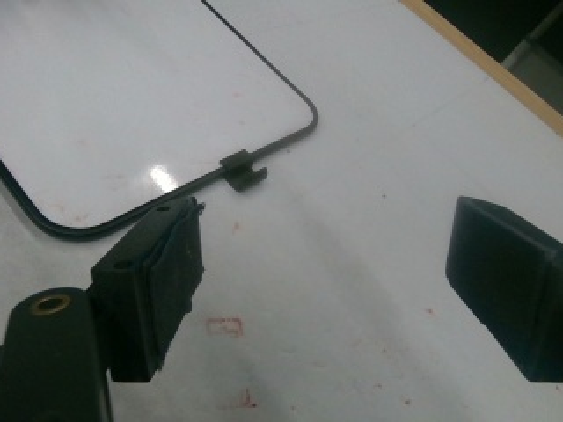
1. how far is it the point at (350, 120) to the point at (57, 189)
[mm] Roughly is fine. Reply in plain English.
About 171mm.
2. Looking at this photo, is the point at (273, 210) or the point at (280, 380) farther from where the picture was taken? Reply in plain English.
The point at (273, 210) is more distant.
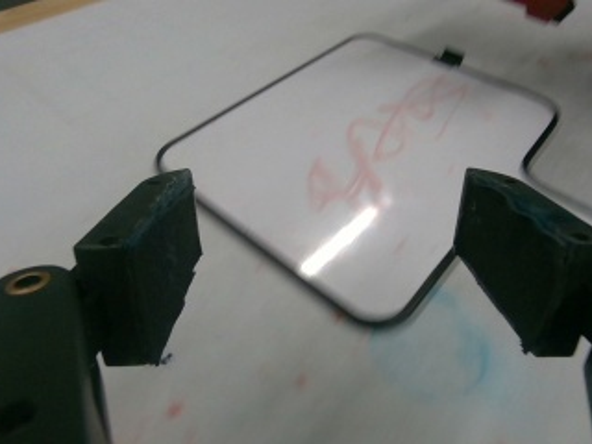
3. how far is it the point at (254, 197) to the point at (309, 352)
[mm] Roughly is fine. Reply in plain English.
About 86mm.
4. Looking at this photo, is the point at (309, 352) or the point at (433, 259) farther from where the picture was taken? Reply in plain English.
The point at (433, 259) is more distant.
